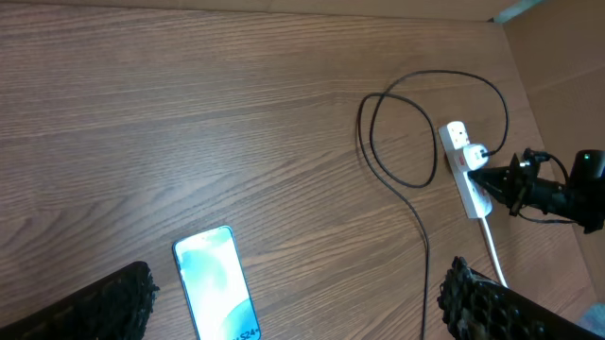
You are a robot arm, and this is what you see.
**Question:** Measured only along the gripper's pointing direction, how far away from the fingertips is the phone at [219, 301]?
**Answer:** 20.7 cm along the approach axis.

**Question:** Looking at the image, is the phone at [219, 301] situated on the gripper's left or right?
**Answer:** I'm going with left.

